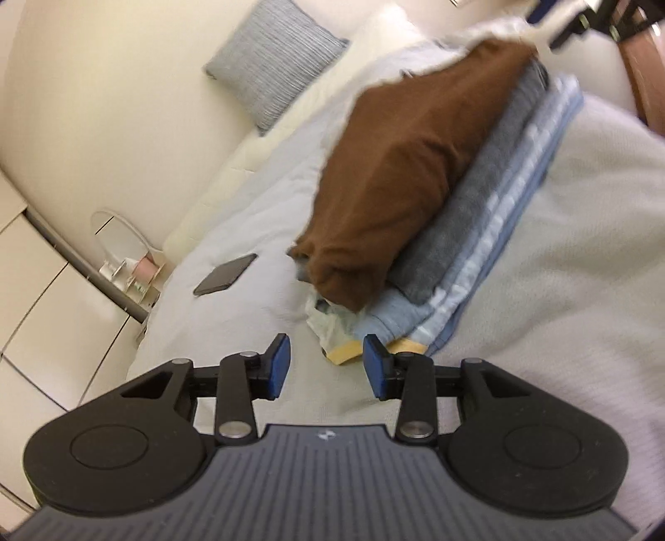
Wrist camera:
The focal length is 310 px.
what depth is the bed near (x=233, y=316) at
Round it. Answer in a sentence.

In camera coordinates, the bed near (x=233, y=316) has a depth of 39 centimetres.

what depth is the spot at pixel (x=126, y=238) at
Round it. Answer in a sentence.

In camera coordinates, the spot at pixel (x=126, y=238) has a depth of 147 centimetres.

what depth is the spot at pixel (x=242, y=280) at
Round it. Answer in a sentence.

In camera coordinates, the spot at pixel (x=242, y=280) has a depth of 44 centimetres.

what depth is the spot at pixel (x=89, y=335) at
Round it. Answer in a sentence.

In camera coordinates, the spot at pixel (x=89, y=335) has a depth of 157 centimetres.

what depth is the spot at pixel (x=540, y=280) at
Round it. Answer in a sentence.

In camera coordinates, the spot at pixel (x=540, y=280) has a depth of 14 centimetres.

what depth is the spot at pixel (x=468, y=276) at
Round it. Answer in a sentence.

In camera coordinates, the spot at pixel (x=468, y=276) has a depth of 16 centimetres.

